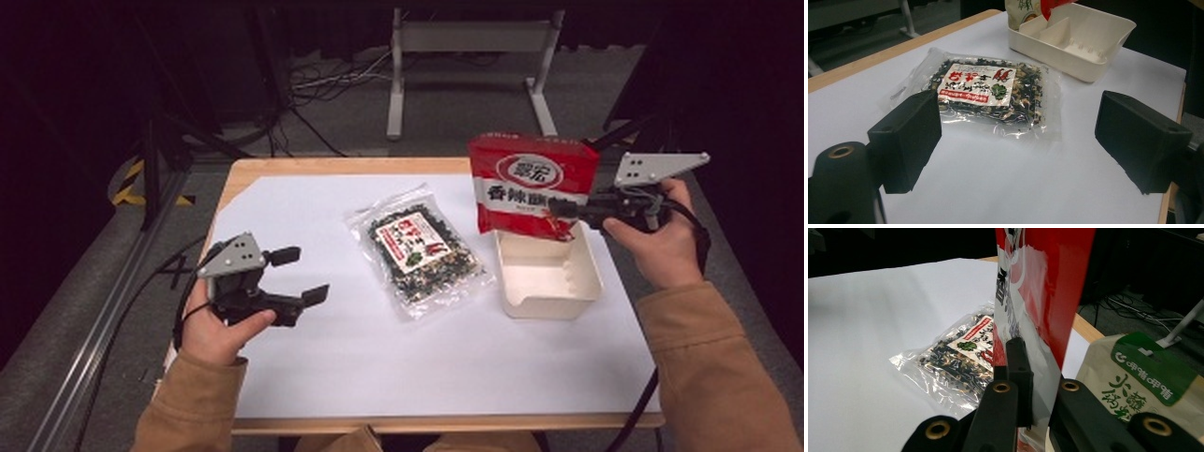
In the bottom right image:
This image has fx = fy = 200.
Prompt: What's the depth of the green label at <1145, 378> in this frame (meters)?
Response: Close to 0.198 meters.

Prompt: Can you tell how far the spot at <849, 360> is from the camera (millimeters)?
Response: 346 millimeters from the camera.

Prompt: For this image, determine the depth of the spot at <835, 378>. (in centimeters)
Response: Approximately 32.1 centimeters.

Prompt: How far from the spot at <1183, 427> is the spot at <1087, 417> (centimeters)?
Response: Roughly 18.3 centimeters.

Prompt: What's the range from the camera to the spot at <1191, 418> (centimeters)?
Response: 16.8 centimeters or so.

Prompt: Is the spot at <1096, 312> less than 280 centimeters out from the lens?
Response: Yes.

